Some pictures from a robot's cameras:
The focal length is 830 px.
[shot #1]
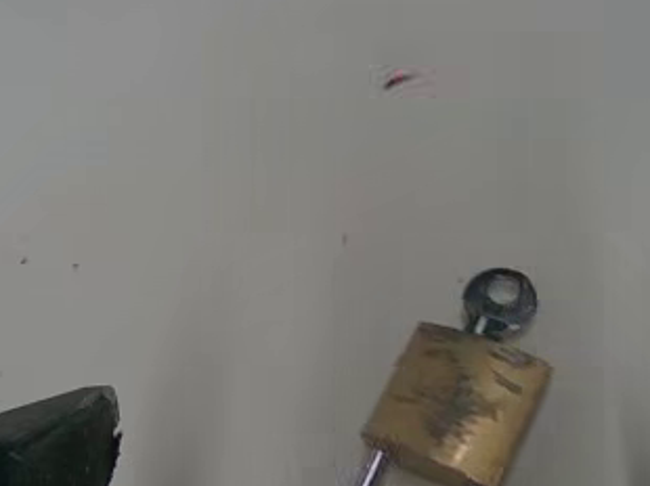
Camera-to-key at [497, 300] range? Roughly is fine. ~141 mm
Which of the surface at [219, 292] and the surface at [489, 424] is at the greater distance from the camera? the surface at [219, 292]
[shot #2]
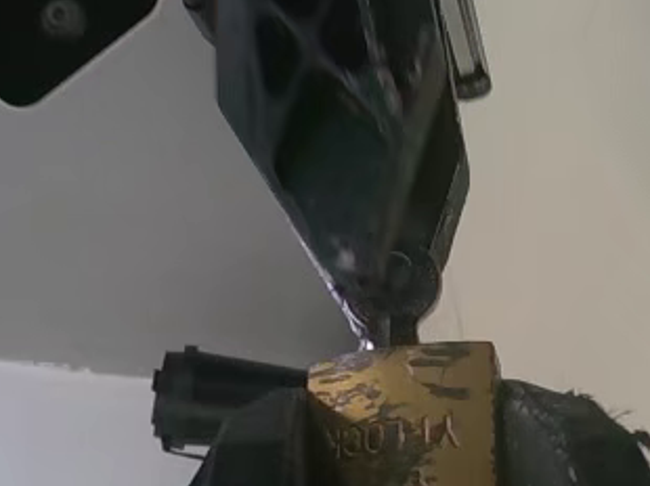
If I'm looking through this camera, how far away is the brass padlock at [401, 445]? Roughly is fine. ~92 mm
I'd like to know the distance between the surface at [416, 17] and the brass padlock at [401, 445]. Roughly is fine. ~47 mm
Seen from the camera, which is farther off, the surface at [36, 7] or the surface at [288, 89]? the surface at [36, 7]
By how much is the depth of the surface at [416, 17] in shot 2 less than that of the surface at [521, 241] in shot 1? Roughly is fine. 55 mm
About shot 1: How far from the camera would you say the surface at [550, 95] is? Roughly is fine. ~164 mm
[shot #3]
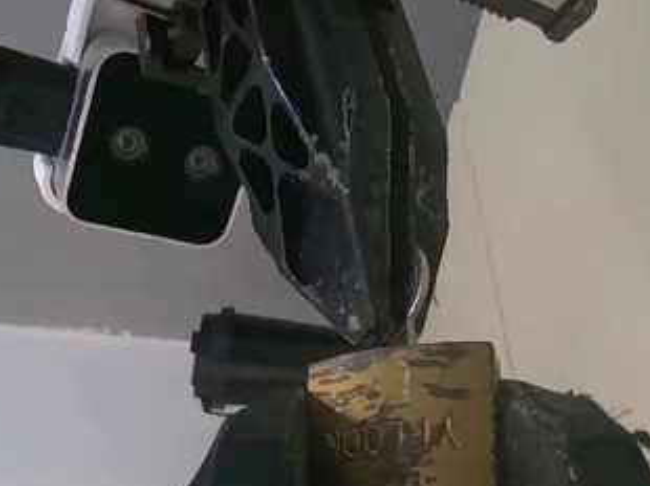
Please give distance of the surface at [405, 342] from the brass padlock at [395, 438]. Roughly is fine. ~17 mm
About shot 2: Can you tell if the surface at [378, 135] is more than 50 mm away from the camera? yes
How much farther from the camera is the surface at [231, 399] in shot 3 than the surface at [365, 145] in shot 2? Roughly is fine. 508 mm
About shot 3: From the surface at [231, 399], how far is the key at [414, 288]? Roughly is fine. ~513 mm
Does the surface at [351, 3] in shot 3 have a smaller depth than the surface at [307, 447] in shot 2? no
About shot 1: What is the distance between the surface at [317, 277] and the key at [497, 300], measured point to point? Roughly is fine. ~34 mm
